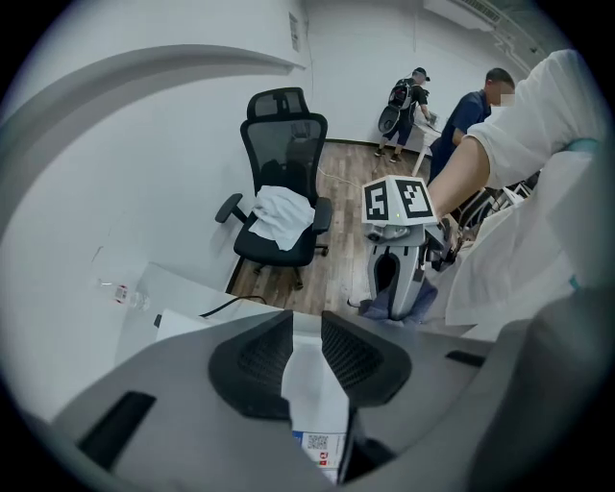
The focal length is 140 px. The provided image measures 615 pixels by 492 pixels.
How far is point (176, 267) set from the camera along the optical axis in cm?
60.9

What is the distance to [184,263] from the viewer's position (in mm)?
657

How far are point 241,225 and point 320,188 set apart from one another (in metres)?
1.15

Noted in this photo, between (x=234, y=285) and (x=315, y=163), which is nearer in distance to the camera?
(x=315, y=163)

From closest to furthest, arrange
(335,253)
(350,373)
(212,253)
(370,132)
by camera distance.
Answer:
(350,373) < (212,253) < (335,253) < (370,132)

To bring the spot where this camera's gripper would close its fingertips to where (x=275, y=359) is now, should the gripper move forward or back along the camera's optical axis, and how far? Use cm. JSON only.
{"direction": "back", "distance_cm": 3.4}

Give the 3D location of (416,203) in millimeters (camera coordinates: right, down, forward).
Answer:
(131, -50, 148)

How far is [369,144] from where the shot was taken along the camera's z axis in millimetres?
2594

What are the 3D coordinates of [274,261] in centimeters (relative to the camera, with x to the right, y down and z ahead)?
(-20.1, 10.6, 85.1)

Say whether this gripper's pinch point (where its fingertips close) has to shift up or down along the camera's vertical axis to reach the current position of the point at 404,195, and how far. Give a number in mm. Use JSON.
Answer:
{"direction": "up", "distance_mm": 111}

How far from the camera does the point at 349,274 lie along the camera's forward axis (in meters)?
1.19

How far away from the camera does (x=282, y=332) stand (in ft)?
0.28

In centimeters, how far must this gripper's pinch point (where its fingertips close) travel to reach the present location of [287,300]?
108.1

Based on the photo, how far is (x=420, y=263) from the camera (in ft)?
0.53

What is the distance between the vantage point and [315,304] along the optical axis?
3.529 ft

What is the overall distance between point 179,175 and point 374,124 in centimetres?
326.5

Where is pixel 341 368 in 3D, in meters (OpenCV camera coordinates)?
(0.022, 0.083, 0.077)

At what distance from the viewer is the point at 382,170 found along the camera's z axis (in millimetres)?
2109

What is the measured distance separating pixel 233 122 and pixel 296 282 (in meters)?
1.32

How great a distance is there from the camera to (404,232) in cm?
16.3

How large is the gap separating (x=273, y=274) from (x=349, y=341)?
1221 millimetres

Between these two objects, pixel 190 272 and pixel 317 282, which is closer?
pixel 190 272

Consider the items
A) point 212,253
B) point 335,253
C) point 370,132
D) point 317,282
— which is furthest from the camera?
point 370,132

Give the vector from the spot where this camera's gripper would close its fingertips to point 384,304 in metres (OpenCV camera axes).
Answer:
(0.095, 0.027, 0.063)

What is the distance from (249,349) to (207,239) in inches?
38.82

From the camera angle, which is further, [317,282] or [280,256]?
[317,282]

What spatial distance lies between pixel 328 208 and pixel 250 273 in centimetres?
91.7
